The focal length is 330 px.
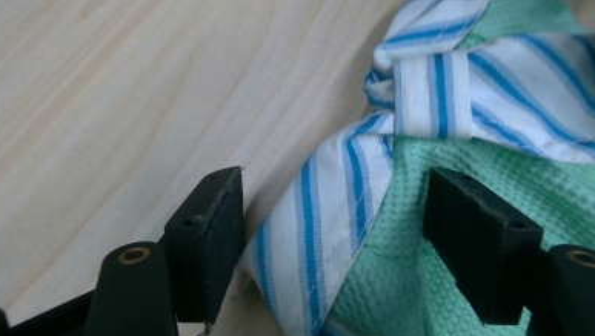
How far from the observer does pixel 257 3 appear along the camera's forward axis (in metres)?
0.14

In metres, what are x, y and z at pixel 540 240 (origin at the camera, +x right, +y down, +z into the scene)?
(0.045, 0.013, 0.060)

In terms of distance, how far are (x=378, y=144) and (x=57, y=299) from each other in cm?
10.9

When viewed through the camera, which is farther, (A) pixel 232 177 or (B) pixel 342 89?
(B) pixel 342 89

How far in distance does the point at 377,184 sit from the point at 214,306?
49 mm

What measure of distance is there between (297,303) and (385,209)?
0.03m

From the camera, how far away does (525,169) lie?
82mm

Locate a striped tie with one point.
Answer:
(319, 217)

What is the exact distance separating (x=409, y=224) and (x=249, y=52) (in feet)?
0.30

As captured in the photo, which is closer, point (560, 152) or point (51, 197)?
point (560, 152)

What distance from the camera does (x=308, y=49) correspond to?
0.440 ft

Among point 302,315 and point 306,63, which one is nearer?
point 302,315

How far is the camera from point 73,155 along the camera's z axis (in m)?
0.12

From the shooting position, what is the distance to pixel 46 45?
13.3cm

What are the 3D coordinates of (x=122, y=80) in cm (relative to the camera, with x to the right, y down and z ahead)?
(-6.7, -3.3, 12.9)

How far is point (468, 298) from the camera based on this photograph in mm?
71

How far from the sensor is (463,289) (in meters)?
0.07

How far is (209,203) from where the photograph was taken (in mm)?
73
